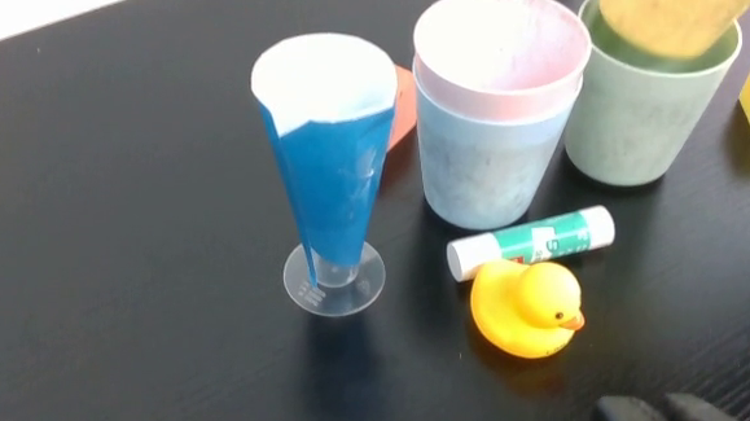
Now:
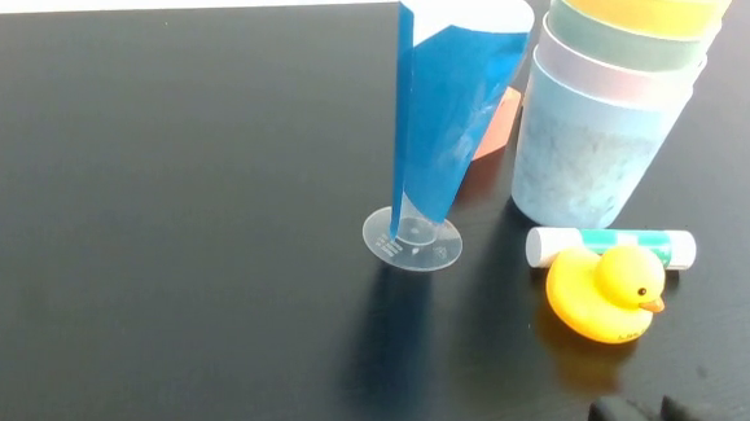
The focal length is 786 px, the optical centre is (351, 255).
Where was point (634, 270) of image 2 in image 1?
[548, 294]
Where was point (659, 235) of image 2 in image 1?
[575, 218]
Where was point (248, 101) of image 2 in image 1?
[140, 141]
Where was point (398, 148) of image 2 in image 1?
[295, 212]
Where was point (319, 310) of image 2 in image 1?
[255, 392]
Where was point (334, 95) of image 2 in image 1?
[228, 108]
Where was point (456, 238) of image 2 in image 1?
[378, 264]
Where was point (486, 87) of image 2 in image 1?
[364, 159]
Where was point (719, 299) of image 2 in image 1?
[641, 271]
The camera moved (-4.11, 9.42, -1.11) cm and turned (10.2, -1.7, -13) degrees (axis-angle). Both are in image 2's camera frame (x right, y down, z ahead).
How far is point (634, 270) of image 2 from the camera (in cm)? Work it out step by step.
Same point in image 1: (548, 294)
Lens distortion: small
With the camera's turn undone = (548, 294) rotated by (-10.2, 1.7, 13) degrees = (549, 485)
Disparity in y = 485 - 270 = 215 px
Pixels from centre = 485 - 255 = 230 px
Depth = (focal length * move down - pixels from centre * move ahead) / disparity = (786 * 9.42 - 230 * (-1.11)) / 215 = (7404.12 - (-255.3)) / 215 = 7659.42 / 215 = 35.6 cm
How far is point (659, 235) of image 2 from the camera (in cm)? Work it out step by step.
Same point in image 1: (575, 218)
Lens distortion: small
With the camera's turn undone = (575, 218) rotated by (-10.2, 1.7, 13) degrees = (590, 413)
Disparity in y = 413 - 235 = 178 px
Pixels from centre = 413 - 255 = 158 px
Depth = (focal length * move down - pixels from centre * move ahead) / disparity = (786 * 9.42 - 158 * (-1.11)) / 178 = (7404.12 - (-175.38)) / 178 = 7579.5 / 178 = 42.6 cm
